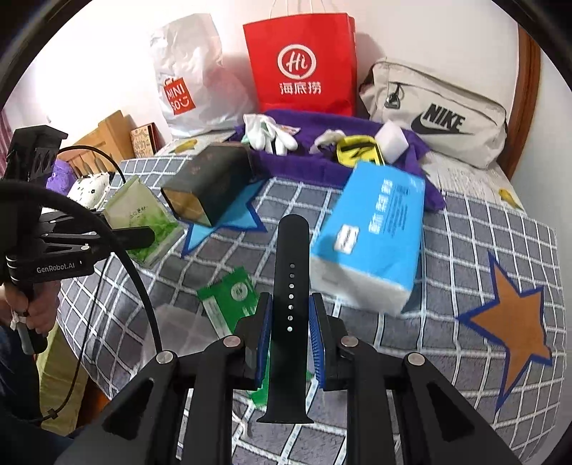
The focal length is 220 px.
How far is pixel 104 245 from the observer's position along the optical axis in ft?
0.394

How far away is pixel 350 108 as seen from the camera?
405mm

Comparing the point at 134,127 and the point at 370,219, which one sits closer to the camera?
the point at 370,219

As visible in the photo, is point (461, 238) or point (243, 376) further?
point (461, 238)

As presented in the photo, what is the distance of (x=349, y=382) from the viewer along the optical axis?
64 millimetres

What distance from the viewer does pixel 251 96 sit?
1.542 feet

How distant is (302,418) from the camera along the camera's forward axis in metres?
0.085

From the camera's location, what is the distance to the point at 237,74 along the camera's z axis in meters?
0.451

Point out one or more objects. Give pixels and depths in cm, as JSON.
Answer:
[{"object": "blue tissue pack", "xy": [375, 243], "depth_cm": 16.5}, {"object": "black watch strap", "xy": [291, 286], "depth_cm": 12.5}]

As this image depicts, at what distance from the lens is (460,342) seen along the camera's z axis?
0.472 feet

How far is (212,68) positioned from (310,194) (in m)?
0.382

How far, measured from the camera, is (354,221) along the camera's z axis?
0.595ft

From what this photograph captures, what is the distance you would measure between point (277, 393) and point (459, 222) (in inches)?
11.61

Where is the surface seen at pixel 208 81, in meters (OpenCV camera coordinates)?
(-0.179, -0.356, 0.361)

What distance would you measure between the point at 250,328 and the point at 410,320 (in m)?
0.156

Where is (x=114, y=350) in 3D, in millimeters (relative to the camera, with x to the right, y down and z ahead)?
(-204, 124, 172)

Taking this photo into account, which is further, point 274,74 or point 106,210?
point 274,74

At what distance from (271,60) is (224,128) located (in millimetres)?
204
